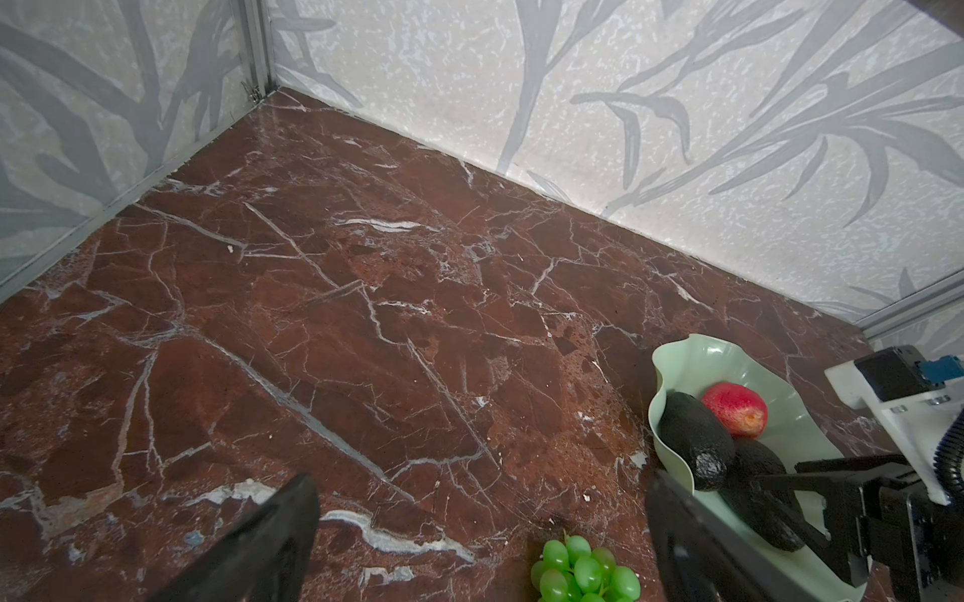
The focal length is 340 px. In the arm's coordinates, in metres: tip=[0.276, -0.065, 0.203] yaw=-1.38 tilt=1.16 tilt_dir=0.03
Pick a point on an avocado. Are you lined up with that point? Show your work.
Avocado: pixel (694, 433)
Spot straight below the gripper: (384, 551)
Offset right in the picture ≈ 0.269 m
Offset up in the picture ≈ 0.085 m
Picture right, in the arm's axes = (cos(yaw), sin(yaw)) = (cos(-1.38), sin(-1.38)) = (0.190, -0.982)
Picture up, in the arm's axes = (-sin(yaw), cos(yaw)) = (0.982, 0.190)
Move = offset right × picture right + offset up × picture up = 0.269 × (0.190, -0.982) + 0.085 × (0.982, 0.190) = (0.135, -0.248) m
Target = tip + move = (0.276, -0.065) + (0.135, -0.248) = (0.411, -0.313) m
Length of the move = √(0.135² + (-0.248)²) = 0.282 m
Lined up (within 0.02 m)? 0.282 ≥ 0.02, so no
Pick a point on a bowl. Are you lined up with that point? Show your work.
Bowl: pixel (694, 362)
Spot straight below the gripper: (384, 551)
Offset right in the picture ≈ 0.313 m
Offset up in the picture ≈ 0.164 m
Picture right, in the arm's axes = (cos(yaw), sin(yaw)) = (cos(-1.38), sin(-1.38)) = (0.190, -0.982)
Picture up, in the arm's axes = (-sin(yaw), cos(yaw)) = (0.982, 0.190)
Move = offset right × picture right + offset up × picture up = 0.313 × (0.190, -0.982) + 0.164 × (0.982, 0.190) = (0.221, -0.276) m
Target = tip + move = (0.276, -0.065) + (0.221, -0.276) = (0.497, -0.341) m
Length of the move = √(0.221² + (-0.276)²) = 0.354 m
Lined up (within 0.02 m)? 0.354 ≥ 0.02, so no
